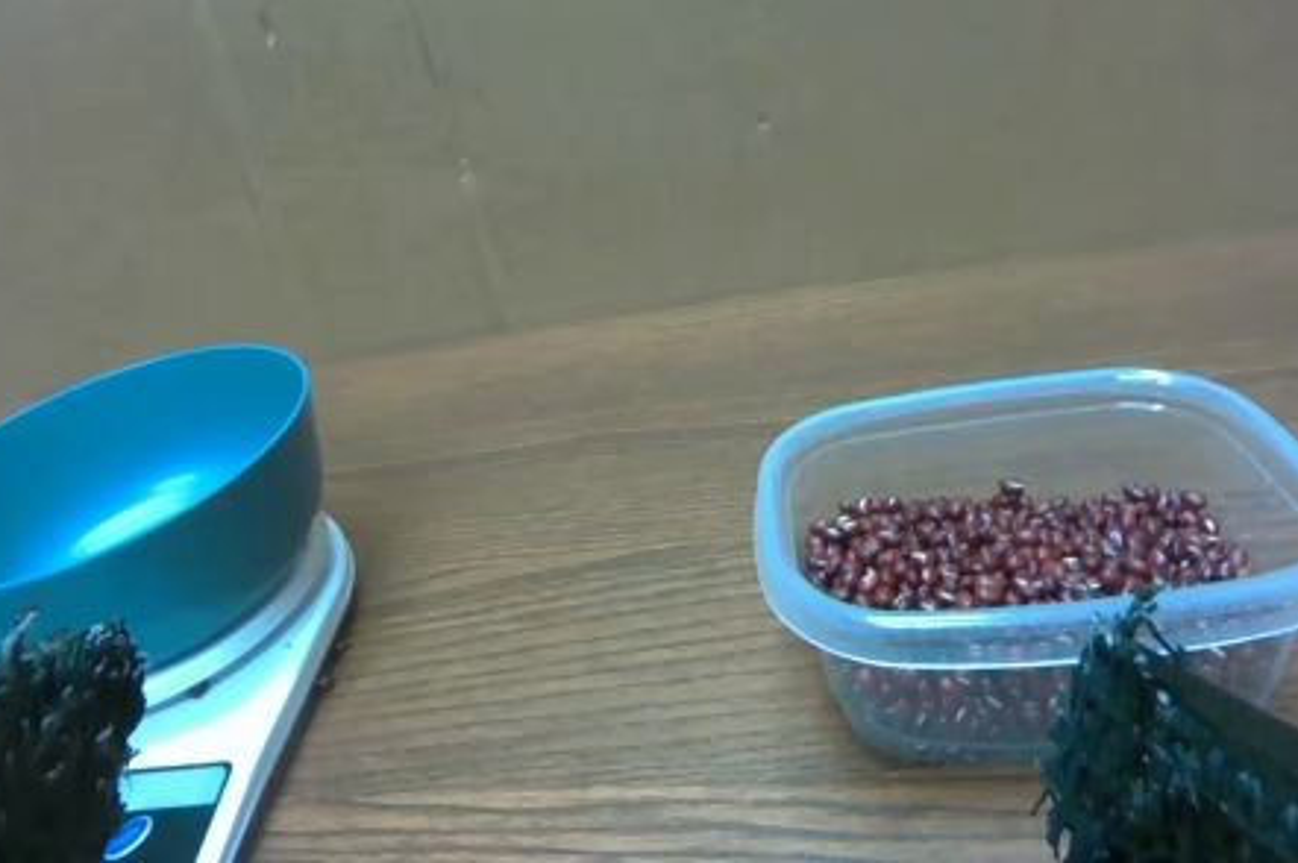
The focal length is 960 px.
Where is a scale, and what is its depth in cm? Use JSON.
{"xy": [236, 697], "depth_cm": 34.9}
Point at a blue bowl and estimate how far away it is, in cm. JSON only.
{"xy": [124, 506], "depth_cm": 44.2}
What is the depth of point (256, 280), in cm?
66.3
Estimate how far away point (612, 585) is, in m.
0.396
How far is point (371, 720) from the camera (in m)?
0.356
